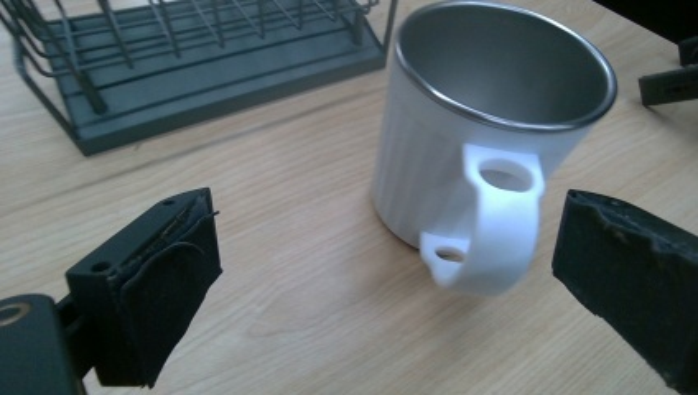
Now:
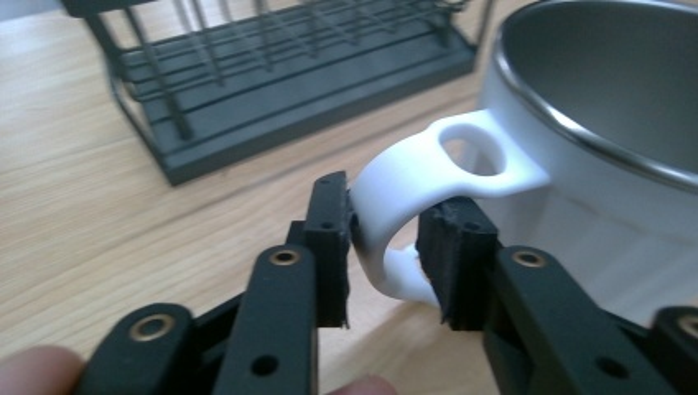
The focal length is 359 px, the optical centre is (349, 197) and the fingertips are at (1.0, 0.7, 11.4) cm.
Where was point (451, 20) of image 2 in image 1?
[363, 20]
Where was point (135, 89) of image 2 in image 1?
[47, 63]
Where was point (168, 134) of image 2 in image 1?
[82, 107]
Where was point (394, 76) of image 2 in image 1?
[307, 67]
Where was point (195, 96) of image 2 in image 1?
[109, 74]
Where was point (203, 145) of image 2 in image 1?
[117, 120]
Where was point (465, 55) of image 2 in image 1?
[373, 52]
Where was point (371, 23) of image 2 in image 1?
[283, 18]
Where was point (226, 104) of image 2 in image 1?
[143, 83]
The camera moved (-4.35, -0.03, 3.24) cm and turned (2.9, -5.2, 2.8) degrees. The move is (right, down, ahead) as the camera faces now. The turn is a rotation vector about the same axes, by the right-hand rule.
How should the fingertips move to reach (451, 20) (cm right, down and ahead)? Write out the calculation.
Match in image 1: (363, 20)
Lens distortion: small
Without the rotation = (363, 20) rotated by (-2.9, 5.2, -2.8) degrees = (387, 40)
Parallax in x = 387 - 451 = -64 px
Pixels from centre = 387 - 349 = 38 px
Depth = (focal length · move right - pixels from centre · move ahead) / parallax = (359 · (-4.35) - 38 · 3.24) / (-64) = (-1561.65 - 123.12) / (-64) = -1684.77 / (-64) = 26.3 cm
Right of the camera ≈ 7.6 cm
Down from the camera ≈ -13.1 cm
From the fingertips = (right, down, depth) - fingertips = (7.6, -13.1, 26.3) - (1.0, 0.7, 11.4) = (6.6, -13.8, 14.9) cm
Between the fingers? no
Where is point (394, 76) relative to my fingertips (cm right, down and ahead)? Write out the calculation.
Match in image 1: (307, 67)
Lens distortion: small
Without the rotation = (307, 67) rotated by (-2.9, 5.2, -2.8) degrees = (334, 89)
Parallax in x = 334 - 394 = -60 px
Pixels from centre = 334 - 349 = -15 px
Depth = (focal length · move right - pixels from centre · move ahead) / parallax = (359 · (-4.35) - (-15) · 3.24) / (-60) = (-1561.65 - (-48.6)) / (-60) = -1513.05 / (-60) = 25.2 cm
Right of the camera = (x - centre x) · depth / focal length = (394 - 349) · 25.2 / 359 = 3.2 cm
Down from the camera = (y - centre y) · depth / focal length = (76 - 197) · 25.2 / 359 = -8.5 cm
From the fingertips = (right, down, depth) - fingertips = (3.2, -8.5, 25.2) - (1.0, 0.7, 11.4) = (2.2, -9.2, 13.8) cm
Between the fingers? no
